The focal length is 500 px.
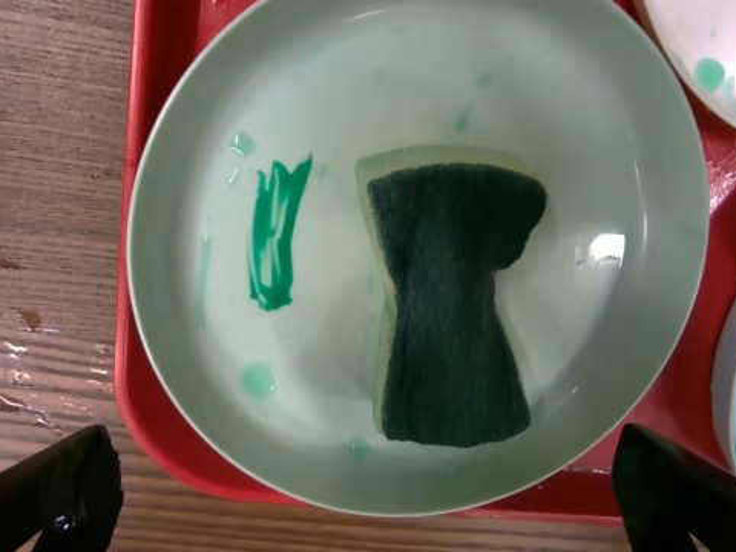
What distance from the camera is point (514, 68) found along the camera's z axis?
15.6 centimetres

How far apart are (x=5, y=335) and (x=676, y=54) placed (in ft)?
0.793

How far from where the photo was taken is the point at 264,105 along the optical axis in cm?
15.1

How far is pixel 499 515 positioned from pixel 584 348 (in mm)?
77

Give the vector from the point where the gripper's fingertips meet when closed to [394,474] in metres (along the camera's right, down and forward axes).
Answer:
(0.011, 0.042, 0.095)

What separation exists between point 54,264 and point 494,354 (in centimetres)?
14.8

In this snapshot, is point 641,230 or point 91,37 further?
point 641,230

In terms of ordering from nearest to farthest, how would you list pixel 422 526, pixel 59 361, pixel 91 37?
1. pixel 91 37
2. pixel 59 361
3. pixel 422 526

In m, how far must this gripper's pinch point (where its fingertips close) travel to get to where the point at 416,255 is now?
0.071

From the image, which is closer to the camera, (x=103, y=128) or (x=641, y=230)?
(x=103, y=128)

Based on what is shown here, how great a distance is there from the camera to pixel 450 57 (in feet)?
0.505

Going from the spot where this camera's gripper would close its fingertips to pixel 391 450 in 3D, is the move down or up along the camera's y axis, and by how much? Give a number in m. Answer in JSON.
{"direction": "down", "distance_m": 0.033}

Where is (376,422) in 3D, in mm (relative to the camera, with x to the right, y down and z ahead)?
(3, 56, 190)

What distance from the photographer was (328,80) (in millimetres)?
152

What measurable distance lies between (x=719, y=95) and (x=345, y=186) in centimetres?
12.8

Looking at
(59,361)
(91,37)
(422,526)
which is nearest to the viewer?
(91,37)

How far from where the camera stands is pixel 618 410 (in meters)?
0.184

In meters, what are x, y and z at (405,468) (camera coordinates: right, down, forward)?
(0.015, 0.074, 0.192)

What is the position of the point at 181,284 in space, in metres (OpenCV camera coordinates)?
(-0.062, 0.003, 0.164)

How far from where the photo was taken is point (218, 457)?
0.595 feet

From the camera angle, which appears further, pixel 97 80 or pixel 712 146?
pixel 712 146

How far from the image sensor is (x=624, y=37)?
0.145m

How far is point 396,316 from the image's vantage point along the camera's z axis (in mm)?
162

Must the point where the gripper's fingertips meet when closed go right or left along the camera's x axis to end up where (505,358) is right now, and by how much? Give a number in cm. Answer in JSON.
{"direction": "right", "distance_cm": 4.6}

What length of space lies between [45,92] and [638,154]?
0.621 feet

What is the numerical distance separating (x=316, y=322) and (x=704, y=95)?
0.492 ft

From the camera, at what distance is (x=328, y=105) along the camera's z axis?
154 mm
